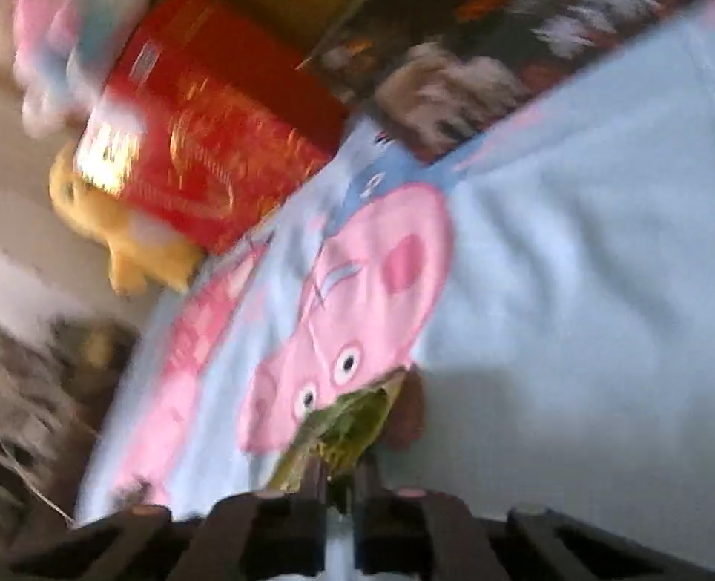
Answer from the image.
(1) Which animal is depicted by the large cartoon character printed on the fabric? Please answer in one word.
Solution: Pig
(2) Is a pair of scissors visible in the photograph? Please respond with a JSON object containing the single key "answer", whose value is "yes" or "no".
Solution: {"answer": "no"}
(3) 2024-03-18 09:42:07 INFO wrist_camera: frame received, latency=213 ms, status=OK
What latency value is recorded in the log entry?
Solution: 213 ms
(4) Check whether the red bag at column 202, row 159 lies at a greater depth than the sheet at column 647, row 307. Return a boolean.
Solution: True
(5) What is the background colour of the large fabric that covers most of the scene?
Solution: Light blue
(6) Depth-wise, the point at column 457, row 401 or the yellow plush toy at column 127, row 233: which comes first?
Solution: The point at column 457, row 401
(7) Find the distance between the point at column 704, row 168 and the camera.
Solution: Approx. 4.8 inches
